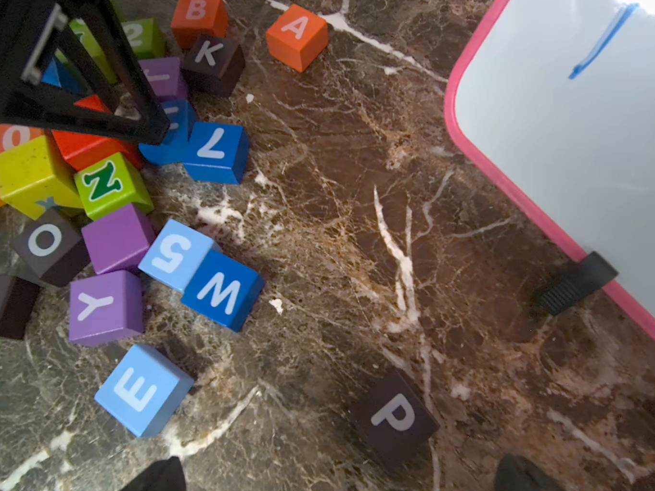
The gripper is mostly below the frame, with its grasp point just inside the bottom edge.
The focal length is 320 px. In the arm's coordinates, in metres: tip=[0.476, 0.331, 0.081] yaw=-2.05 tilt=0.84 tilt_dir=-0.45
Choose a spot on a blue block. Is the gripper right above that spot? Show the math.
Blue block: pixel (141, 394)
Where the gripper would land: (338, 460)
Error right in the image ~ -0.091 m
Error up in the image ~ 0.025 m
Image right, in the arm's axes = (cos(yaw), sin(yaw)) = (cos(-2.05), sin(-2.05)) = (-0.461, -0.887)
Image up, in the arm's axes = (-sin(yaw), cos(yaw)) = (0.887, -0.461)
Move = error right * image right + error up * image up = -0.091 * (-0.461, -0.887) + 0.025 * (0.887, -0.461) = (0.064, 0.069) m
New position = tip + move = (0.476, 0.331) + (0.064, 0.069) = (0.540, 0.400) m
Distance to move = sqrt(0.064**2 + 0.069**2) = 0.094 m
Lined up (within 0.02 m)? 0.094 >= 0.02, so no
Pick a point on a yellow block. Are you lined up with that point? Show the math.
Yellow block: pixel (35, 173)
Where the gripper would land: (338, 460)
Error right in the image ~ -0.159 m
Error up in the image ~ 0.127 m
Image right, in the arm's axes = (cos(yaw), sin(yaw)) = (cos(-2.05), sin(-2.05)) = (-0.461, -0.887)
Image up, in the arm's axes = (-sin(yaw), cos(yaw)) = (0.887, -0.461)
Move = error right * image right + error up * image up = -0.159 * (-0.461, -0.887) + 0.127 * (0.887, -0.461) = (0.186, 0.082) m
New position = tip + move = (0.476, 0.331) + (0.186, 0.082) = (0.662, 0.413) m
Distance to move = sqrt(0.186**2 + 0.082**2) = 0.203 m
Lined up (within 0.02 m)? 0.203 >= 0.02, so no
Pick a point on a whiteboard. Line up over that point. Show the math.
Whiteboard: pixel (648, 156)
Where the gripper would land: (338, 460)
Error right in the image ~ 0.118 m
Error up in the image ~ 0.104 m
Image right, in the arm's axes = (cos(yaw), sin(yaw)) = (cos(-2.05), sin(-2.05)) = (-0.461, -0.887)
Image up, in the arm's axes = (-sin(yaw), cos(yaw)) = (0.887, -0.461)
Move = error right * image right + error up * image up = 0.118 * (-0.461, -0.887) + 0.104 * (0.887, -0.461) = (0.038, -0.153) m
New position = tip + move = (0.476, 0.331) + (0.038, -0.153) = (0.514, 0.178) m
Distance to move = sqrt(0.038**2 + (-0.153)**2) = 0.158 m
Lined up before moving (within 0.02 m)? 0.158 >= 0.02, so no
